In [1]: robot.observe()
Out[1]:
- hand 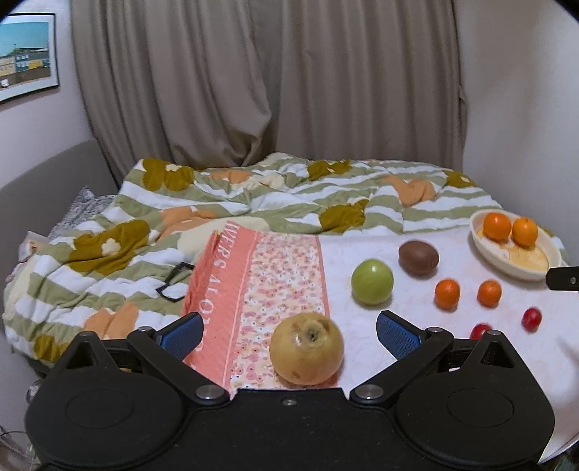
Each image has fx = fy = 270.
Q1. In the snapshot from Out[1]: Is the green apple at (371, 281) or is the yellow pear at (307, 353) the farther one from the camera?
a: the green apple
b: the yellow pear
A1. a: the green apple

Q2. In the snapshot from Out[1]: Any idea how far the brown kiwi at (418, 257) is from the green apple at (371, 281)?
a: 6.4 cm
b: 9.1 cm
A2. b: 9.1 cm

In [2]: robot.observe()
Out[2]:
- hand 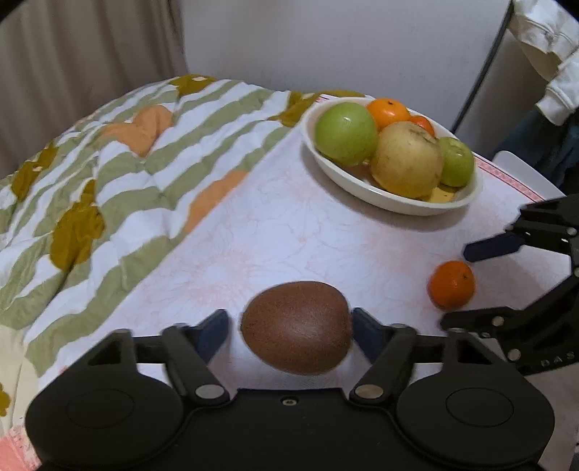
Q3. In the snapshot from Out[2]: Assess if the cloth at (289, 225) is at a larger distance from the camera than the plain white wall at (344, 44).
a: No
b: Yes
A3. a: No

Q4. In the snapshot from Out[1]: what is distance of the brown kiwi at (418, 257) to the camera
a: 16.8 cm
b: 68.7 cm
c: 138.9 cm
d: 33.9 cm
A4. d: 33.9 cm

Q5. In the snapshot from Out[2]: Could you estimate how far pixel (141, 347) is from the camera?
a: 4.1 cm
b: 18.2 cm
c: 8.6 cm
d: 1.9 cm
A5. c: 8.6 cm

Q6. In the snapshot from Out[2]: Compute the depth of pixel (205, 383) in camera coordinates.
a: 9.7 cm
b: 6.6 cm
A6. b: 6.6 cm

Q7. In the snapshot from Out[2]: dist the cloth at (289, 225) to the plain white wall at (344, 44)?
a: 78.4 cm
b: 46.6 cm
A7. a: 78.4 cm

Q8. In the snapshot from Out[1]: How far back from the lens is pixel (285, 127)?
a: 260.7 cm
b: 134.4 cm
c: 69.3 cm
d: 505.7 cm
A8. b: 134.4 cm

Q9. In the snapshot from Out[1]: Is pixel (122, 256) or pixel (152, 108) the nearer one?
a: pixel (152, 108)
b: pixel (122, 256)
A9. b: pixel (122, 256)

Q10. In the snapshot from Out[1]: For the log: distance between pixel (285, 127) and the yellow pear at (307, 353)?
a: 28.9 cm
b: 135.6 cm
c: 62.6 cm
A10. b: 135.6 cm

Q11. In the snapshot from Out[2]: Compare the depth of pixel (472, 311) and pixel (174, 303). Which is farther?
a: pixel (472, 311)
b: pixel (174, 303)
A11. b: pixel (174, 303)

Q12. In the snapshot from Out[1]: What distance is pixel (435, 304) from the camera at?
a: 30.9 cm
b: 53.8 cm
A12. a: 30.9 cm

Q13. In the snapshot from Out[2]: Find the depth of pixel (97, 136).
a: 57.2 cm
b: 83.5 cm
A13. a: 57.2 cm

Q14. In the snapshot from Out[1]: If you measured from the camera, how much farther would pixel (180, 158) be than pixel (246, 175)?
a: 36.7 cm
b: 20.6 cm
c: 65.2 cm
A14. b: 20.6 cm

